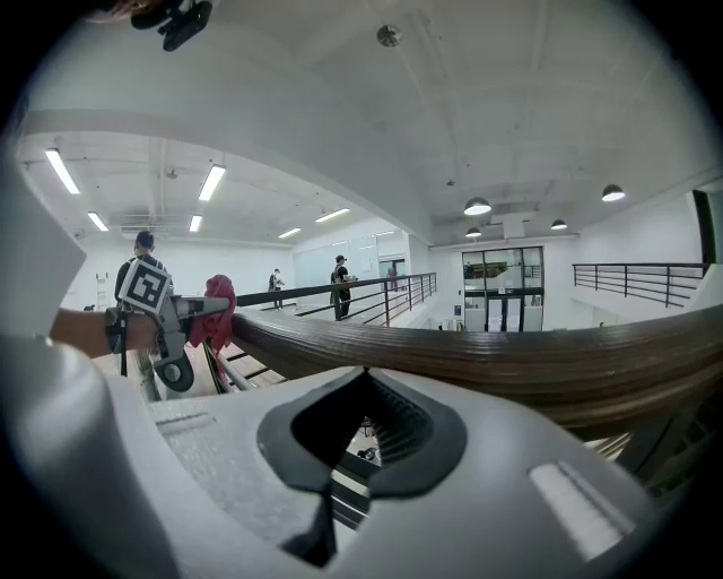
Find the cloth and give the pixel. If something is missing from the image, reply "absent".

x=216, y=322

